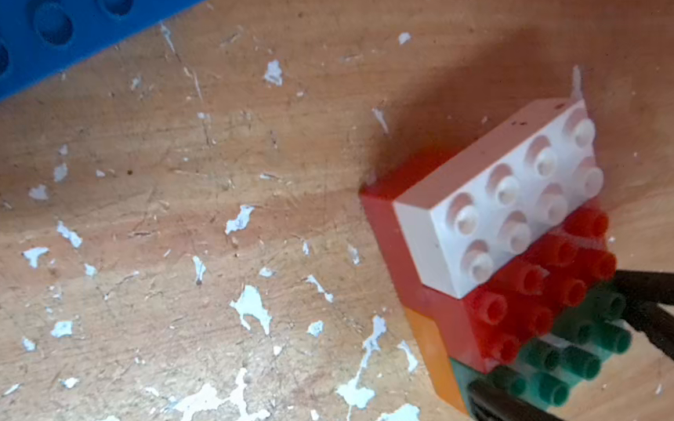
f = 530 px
Say whether the point at (x=585, y=219) is located less than 30 centimeters from the camera that shot this. Yes or no? -> yes
From the camera, how far is the point at (x=342, y=385)? [cm] Just the number. -> 20.4
What is the direct line distance between the point at (x=488, y=46) and the point at (x=342, y=385)? [cm] Just the number. -> 13.0
For this image, determine the depth of the point at (x=602, y=274). [cm] Just the number. -> 20.2
Looking at this photo, what's the depth of the point at (x=238, y=27)? [cm] Just the number. -> 16.6
Compute the depth of the point at (x=488, y=46) in camera coordinates. [cm] Just the number. -> 21.7
What is the distance between the camera and the point at (x=254, y=146)? [cm] Just the number. -> 17.3
What's the distance from my viewpoint to the point at (x=1, y=384)? [cm] Just the number. -> 13.9
